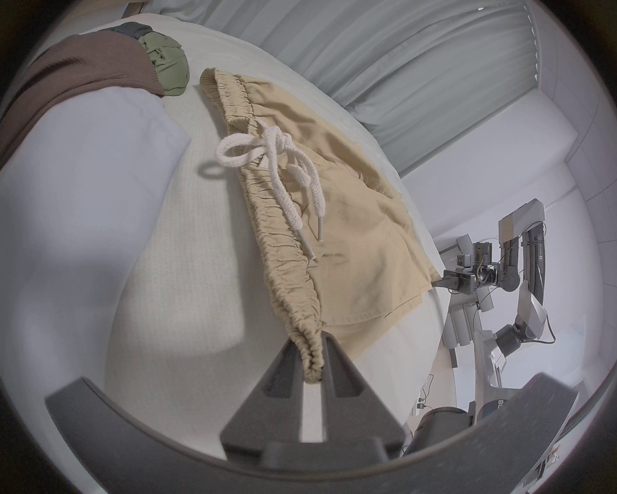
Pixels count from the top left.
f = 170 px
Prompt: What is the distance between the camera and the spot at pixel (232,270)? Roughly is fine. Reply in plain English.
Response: Roughly 0.09 m.

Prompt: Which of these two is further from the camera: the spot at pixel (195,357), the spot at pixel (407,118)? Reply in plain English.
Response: The spot at pixel (407,118) lies farther out.

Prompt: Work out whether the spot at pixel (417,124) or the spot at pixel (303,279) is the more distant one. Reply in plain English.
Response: The more distant is the spot at pixel (417,124).

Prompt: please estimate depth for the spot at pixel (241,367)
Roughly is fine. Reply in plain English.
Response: That's 0.07 m.

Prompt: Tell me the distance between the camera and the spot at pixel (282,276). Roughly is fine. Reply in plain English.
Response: Approximately 0.09 m.

